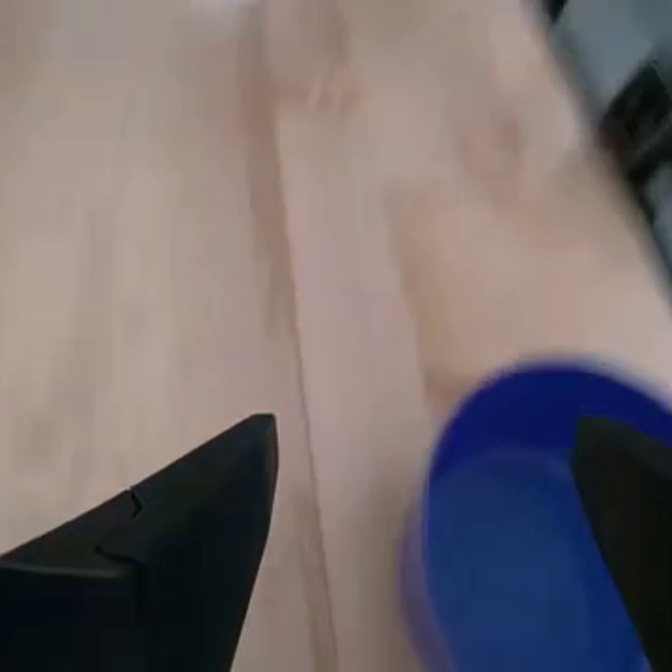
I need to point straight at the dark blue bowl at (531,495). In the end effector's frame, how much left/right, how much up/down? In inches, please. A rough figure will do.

right: 2 inches, then down: 3 inches

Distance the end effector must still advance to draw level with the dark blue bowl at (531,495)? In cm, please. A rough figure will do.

roughly 10 centimeters

